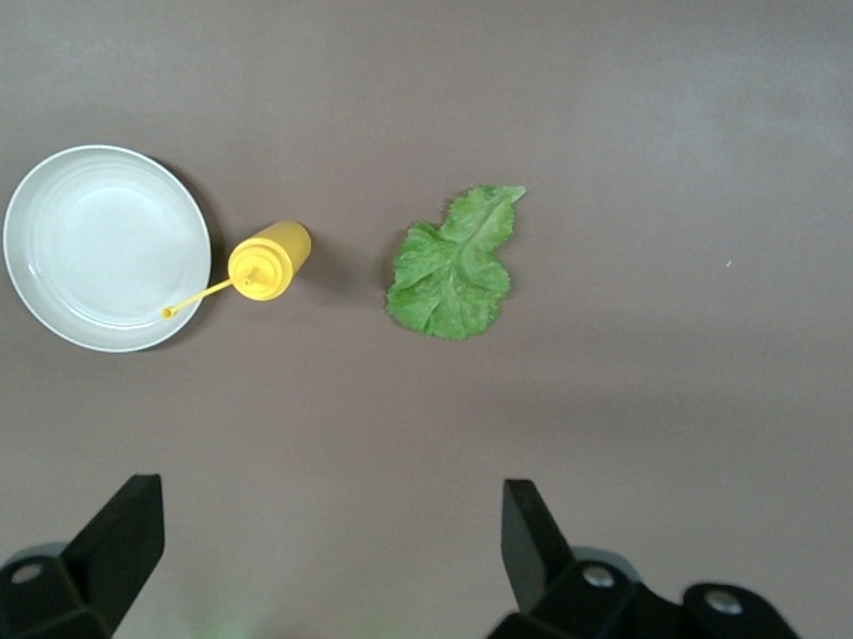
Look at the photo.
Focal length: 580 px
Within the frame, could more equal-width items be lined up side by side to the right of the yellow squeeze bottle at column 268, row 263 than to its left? Yes
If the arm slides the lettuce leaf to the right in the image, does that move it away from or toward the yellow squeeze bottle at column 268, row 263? Away from
